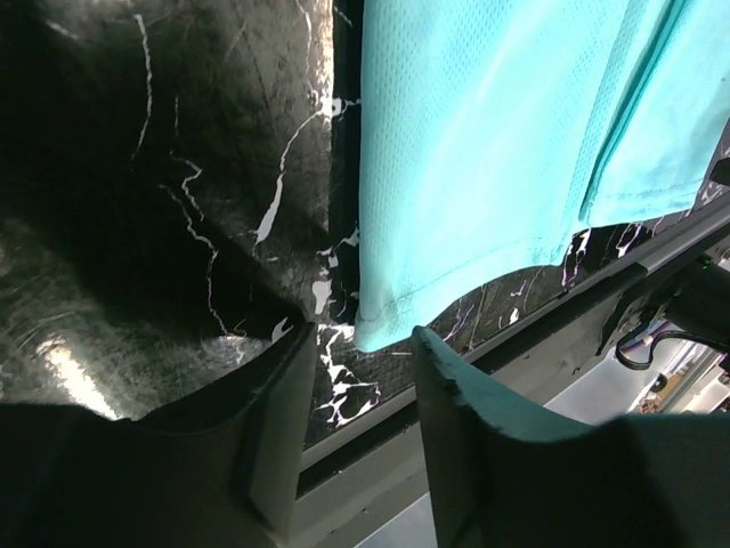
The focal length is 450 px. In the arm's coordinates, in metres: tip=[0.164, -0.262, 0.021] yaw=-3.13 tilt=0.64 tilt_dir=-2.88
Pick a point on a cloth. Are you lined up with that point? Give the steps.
Cloth: at (516, 113)
Spot straight below the gripper: (349, 323)
Gap right in the picture: about 0.062 m
Gap up in the picture: about 0.061 m
Picture right, in the arm's axes = (cos(yaw), sin(yaw)) = (cos(-3.13), sin(-3.13)) = (-1.000, -0.012)
Picture up, in the arm's axes = (-sin(yaw), cos(yaw)) = (0.012, -1.000)
Move = gap right * picture right + gap up * picture up = 0.062 * (-1.000, -0.012) + 0.061 * (0.012, -1.000) = (-0.061, -0.062) m
Goal = tip + move = (0.164, -0.262) + (-0.061, -0.062) = (0.103, -0.324) m
Length of the move = sqrt((-0.061)^2 + (-0.062)^2) = 0.087 m
Lined up (within 0.02 m)? 0.087 >= 0.02, so no
